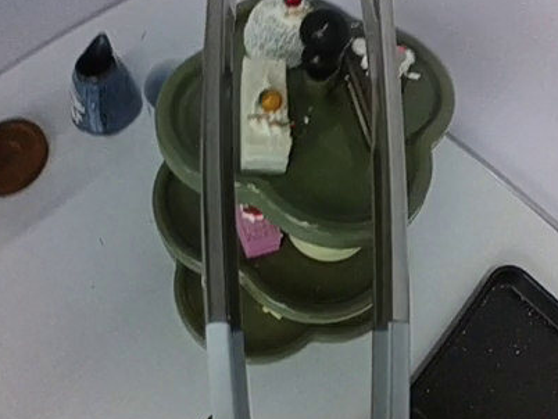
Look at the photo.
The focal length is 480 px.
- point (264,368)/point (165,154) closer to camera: Point (165,154).
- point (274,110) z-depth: 26.2 centimetres.
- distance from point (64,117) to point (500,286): 59.3 centimetres.
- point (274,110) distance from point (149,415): 33.2 centimetres.
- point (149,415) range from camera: 42.9 centimetres.
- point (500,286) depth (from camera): 53.5 centimetres.
